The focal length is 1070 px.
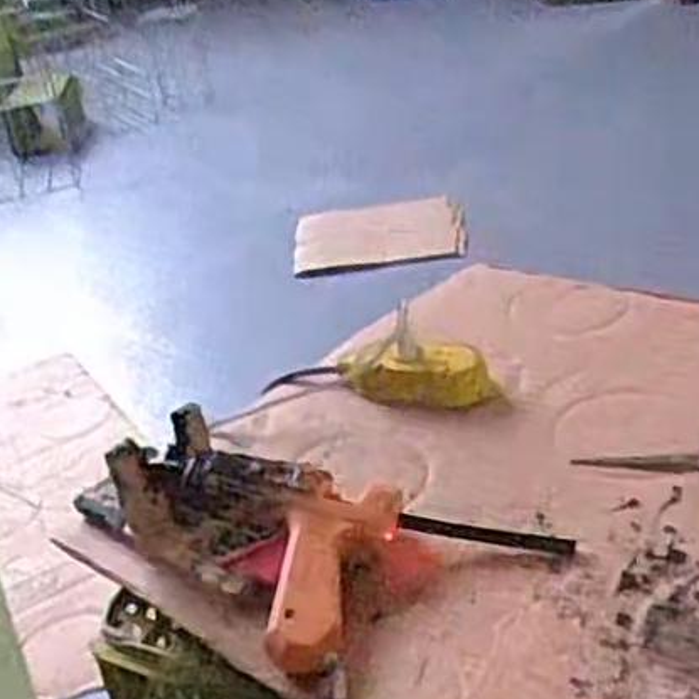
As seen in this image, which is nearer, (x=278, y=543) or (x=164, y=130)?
(x=278, y=543)

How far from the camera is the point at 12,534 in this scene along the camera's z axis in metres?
1.434

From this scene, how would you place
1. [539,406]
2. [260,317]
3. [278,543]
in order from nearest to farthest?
[278,543], [539,406], [260,317]

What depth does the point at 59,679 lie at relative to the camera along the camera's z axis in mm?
1140

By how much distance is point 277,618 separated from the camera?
68.4 cm

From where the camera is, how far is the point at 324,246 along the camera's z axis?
6.910ft

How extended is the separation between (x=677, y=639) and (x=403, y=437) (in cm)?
30.0

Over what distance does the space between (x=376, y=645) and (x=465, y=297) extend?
0.436 meters

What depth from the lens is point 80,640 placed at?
1.160m

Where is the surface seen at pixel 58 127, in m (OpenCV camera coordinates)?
(-0.727, -0.556, 2.763)

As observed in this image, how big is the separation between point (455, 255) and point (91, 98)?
4.185ft

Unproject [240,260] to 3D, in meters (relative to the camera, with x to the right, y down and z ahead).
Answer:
(-0.211, -0.173, 2.112)

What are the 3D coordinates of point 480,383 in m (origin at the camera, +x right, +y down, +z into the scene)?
(0.113, 0.029, 0.919)

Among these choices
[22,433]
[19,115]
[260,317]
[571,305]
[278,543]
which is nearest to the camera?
[278,543]

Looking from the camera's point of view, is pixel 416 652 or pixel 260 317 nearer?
pixel 416 652

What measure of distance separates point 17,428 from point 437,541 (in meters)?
1.054

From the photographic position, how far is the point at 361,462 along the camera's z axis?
0.847m

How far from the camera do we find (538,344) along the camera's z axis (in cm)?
96.8

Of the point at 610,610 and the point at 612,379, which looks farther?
the point at 612,379

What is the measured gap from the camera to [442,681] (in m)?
0.651

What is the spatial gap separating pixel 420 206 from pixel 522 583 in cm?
142.6

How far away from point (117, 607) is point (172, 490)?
104 mm

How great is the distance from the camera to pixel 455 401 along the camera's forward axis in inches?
36.27
